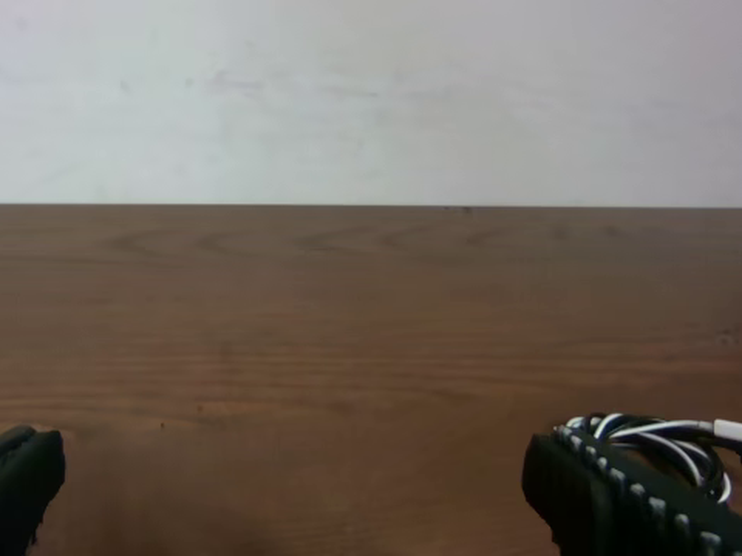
The forward offset of the coil at (x=665, y=440) from the gripper's fingertips along the gripper's axis is 16.7 centimetres.
Taken left-right from the claw, the coil at (x=665, y=440) is located 23.3 centimetres right.
